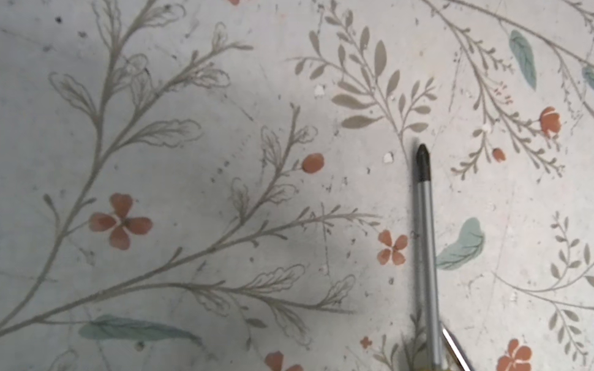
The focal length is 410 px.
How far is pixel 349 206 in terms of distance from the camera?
0.140 meters

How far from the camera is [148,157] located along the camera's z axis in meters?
0.129

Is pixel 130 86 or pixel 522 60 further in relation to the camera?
pixel 522 60

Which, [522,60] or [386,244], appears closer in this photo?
[386,244]

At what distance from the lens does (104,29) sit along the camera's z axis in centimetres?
13.2

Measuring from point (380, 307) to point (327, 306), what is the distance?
0.063 feet

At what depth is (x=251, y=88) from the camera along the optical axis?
138 mm

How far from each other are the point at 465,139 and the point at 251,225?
86 mm

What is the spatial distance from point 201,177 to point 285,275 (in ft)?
0.123

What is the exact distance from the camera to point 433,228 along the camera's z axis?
5.59 inches

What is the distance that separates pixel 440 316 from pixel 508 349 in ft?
0.112

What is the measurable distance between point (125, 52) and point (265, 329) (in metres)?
0.085

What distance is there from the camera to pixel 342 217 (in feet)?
0.455

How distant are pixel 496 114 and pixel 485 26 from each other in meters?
0.033

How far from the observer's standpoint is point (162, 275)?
0.411 feet

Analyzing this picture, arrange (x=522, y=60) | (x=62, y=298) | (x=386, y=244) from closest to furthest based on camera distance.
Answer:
(x=62, y=298), (x=386, y=244), (x=522, y=60)

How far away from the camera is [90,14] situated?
0.433 feet

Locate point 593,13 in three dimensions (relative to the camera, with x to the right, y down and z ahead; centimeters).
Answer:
(13.3, -7.2, 17.5)

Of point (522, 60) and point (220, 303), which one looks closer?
point (220, 303)

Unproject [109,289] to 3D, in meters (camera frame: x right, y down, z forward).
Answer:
(-0.051, 0.028, 0.122)

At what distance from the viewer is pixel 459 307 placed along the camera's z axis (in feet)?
0.470

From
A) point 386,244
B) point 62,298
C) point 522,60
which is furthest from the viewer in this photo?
point 522,60

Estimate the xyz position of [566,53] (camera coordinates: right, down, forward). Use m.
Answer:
(0.116, -0.053, 0.168)
